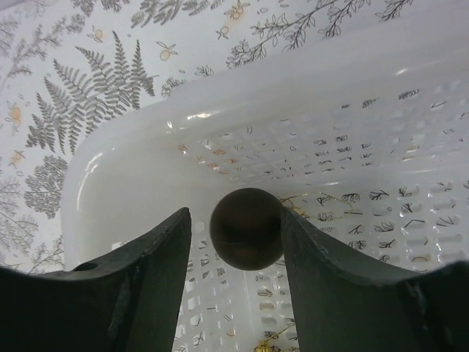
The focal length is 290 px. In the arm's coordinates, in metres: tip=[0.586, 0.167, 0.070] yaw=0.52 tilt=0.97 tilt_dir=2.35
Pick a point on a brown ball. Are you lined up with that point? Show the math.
Brown ball: pixel (245, 221)
Spot straight below the gripper: (234, 216)
Offset right in the picture ~ 0.007 m
Offset up in the picture ~ -0.003 m
Picture right, in the arm's axes = (cos(yaw), sin(yaw)) = (cos(0.52), sin(0.52)) = (0.868, 0.497)
Picture up, in the arm's axes = (-sin(yaw), cos(yaw)) = (-0.497, 0.868)
Move = offset right * picture right + offset up * picture up = 0.007 * (0.868, 0.497) + (-0.003) * (-0.497, 0.868) = (0.008, 0.001) m
New position = tip + move = (0.586, 0.167) + (0.008, 0.001) = (0.594, 0.168) m
Length of the move = sqrt(0.008**2 + 0.001**2) = 0.008 m
Lined up (within 0.02 m)? 0.008 < 0.02, so yes
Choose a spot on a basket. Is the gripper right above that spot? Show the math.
Basket: pixel (354, 166)
Spot straight below the gripper: (234, 216)
Offset right in the picture ~ 0.060 m
Offset up in the picture ~ 0.027 m
Picture right, in the arm's axes = (cos(yaw), sin(yaw)) = (cos(0.52), sin(0.52)) = (0.868, 0.497)
Picture up, in the arm's axes = (-sin(yaw), cos(yaw)) = (-0.497, 0.868)
Move = offset right * picture right + offset up * picture up = 0.060 * (0.868, 0.497) + 0.027 * (-0.497, 0.868) = (0.039, 0.053) m
New position = tip + move = (0.586, 0.167) + (0.039, 0.053) = (0.625, 0.220) m
Length of the move = sqrt(0.039**2 + 0.053**2) = 0.066 m
Lined up (within 0.02 m)? 0.066 >= 0.02, so no
